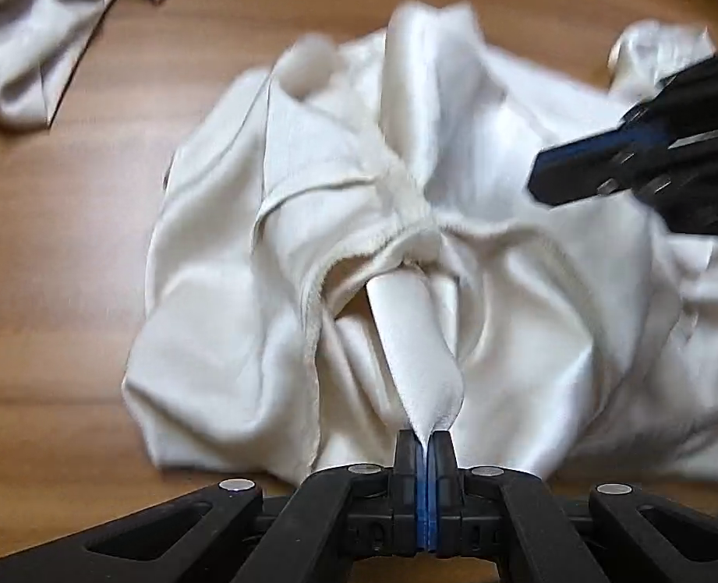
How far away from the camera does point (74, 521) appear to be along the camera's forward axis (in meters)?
0.239

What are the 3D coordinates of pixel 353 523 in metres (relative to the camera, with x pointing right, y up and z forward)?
(-0.002, -0.040, 0.096)

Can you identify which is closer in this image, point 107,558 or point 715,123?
point 107,558

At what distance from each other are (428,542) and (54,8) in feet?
1.081

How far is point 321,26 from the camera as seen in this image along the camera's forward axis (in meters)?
0.352

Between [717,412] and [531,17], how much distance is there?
32.1cm

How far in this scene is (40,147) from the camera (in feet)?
0.926

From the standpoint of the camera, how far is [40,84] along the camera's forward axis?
280 mm

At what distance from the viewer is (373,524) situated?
3.92 inches

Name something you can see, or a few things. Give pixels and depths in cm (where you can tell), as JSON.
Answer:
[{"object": "tabletop", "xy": [1, 243], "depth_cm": 26.4}, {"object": "crumpled cream-white garment", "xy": [508, 321]}]

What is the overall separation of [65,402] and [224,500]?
0.201 meters

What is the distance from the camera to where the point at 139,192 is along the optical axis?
0.953 ft

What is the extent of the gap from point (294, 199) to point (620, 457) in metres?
0.233

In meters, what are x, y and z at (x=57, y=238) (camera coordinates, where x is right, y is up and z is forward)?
(-0.156, 0.027, 0.272)

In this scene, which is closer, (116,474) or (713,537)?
(713,537)

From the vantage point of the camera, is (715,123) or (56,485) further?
(56,485)

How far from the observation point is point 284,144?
220 mm

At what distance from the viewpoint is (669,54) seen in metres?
0.432
